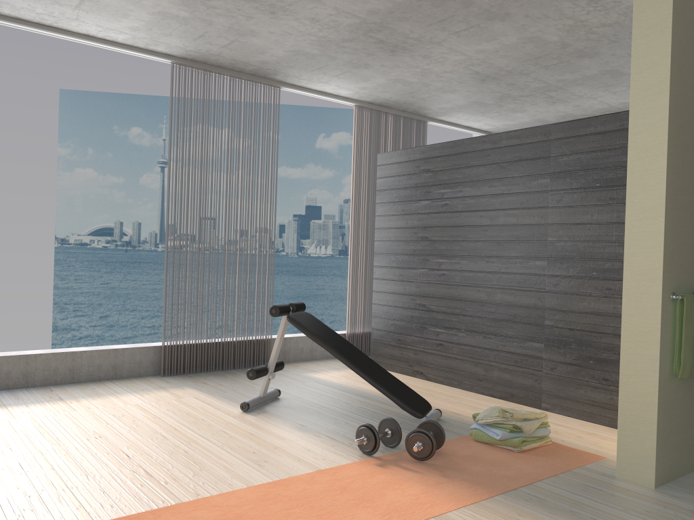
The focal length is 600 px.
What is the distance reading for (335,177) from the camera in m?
35.3

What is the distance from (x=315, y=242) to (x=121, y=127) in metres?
12.6

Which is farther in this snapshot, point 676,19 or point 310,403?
point 310,403

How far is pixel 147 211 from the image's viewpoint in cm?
3389

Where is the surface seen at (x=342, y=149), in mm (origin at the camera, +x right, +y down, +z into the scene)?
(-259, -6527, 35402)

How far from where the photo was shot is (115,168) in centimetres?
3364

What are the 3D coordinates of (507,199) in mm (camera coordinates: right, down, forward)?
(1275, -483, 4782)

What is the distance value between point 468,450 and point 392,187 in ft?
9.86

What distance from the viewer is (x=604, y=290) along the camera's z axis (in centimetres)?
413

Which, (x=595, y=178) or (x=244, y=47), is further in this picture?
(x=244, y=47)

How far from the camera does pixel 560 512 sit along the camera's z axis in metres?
2.66

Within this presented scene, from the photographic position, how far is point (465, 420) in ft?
13.5

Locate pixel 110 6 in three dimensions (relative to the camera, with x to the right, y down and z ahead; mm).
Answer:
(-1625, -1746, 4134)

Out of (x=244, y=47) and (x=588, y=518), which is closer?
(x=588, y=518)

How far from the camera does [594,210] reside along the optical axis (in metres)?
4.20

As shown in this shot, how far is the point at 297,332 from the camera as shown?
35.2 metres

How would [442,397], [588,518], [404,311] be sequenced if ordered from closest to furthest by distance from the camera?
1. [588,518]
2. [442,397]
3. [404,311]

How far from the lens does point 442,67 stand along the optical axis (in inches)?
205

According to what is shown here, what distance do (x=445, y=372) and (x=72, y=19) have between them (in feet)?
13.3

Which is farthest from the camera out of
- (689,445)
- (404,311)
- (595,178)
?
(404,311)

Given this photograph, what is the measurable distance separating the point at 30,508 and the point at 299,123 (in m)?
33.8

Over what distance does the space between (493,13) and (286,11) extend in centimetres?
140

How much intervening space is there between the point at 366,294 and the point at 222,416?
286 centimetres
